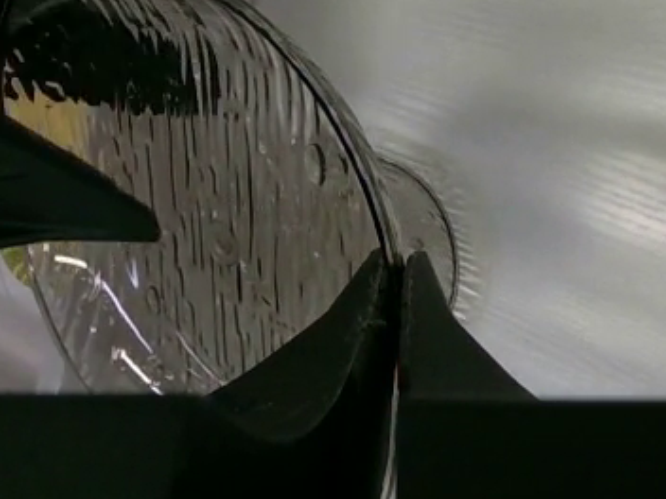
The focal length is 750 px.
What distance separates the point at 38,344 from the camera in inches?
22.55

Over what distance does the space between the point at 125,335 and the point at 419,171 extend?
0.689ft

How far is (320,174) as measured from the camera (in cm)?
17.8

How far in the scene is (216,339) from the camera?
0.209m

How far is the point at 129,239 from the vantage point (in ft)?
0.677

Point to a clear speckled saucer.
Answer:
(186, 235)

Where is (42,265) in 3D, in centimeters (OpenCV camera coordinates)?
(-8.4, 0.4, 23.1)

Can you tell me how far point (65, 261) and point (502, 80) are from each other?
229 millimetres

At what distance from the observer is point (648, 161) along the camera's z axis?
0.323 m

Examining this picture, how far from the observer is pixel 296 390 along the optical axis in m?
0.082

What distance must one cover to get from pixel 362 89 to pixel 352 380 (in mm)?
343

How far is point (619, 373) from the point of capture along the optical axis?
1.099ft

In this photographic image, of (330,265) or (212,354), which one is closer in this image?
(330,265)

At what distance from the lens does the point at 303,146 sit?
0.585ft

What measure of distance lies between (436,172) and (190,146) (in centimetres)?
20.9

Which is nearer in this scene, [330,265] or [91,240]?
[330,265]

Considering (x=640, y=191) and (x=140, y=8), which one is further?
(x=640, y=191)

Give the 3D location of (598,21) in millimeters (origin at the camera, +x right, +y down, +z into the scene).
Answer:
(126, -108, 333)
